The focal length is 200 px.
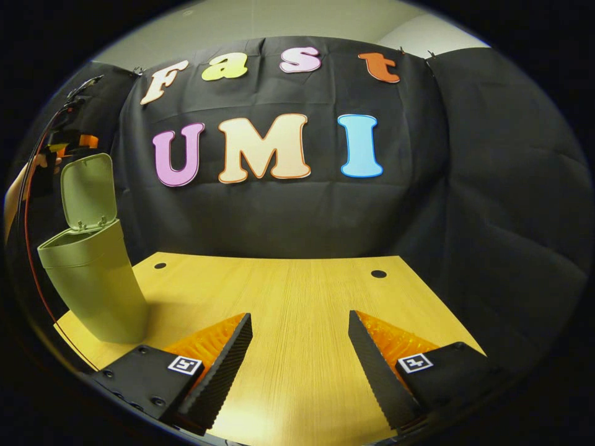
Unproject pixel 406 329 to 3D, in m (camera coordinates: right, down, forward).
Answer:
(0.253, 0.266, 0.355)

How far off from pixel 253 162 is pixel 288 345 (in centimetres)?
66.5

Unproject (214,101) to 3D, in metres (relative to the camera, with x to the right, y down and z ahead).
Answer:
(-0.347, -0.603, 0.672)

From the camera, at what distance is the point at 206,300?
0.473 m

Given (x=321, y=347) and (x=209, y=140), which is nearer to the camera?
(x=321, y=347)

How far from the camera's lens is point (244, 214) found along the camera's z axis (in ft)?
2.486

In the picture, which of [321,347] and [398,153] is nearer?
[321,347]

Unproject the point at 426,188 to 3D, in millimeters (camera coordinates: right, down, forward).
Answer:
(530, -179, 717)

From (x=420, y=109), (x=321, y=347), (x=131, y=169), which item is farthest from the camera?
(x=131, y=169)

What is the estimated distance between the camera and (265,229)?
0.769 m

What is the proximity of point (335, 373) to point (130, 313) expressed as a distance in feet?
1.423

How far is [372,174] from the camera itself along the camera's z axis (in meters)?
0.705

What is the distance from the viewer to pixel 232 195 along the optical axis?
2.438 feet

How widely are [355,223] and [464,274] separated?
574 millimetres

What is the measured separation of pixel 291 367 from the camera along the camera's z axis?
277 mm

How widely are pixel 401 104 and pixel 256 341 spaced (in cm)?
103.8

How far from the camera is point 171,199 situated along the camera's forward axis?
0.751 metres

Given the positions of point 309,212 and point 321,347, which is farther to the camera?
point 309,212

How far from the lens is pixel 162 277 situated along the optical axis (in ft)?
1.858

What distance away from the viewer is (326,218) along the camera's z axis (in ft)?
2.459

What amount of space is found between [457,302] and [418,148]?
2.583 ft

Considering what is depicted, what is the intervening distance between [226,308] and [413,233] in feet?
2.527

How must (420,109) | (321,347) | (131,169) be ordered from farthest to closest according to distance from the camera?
(131,169), (420,109), (321,347)
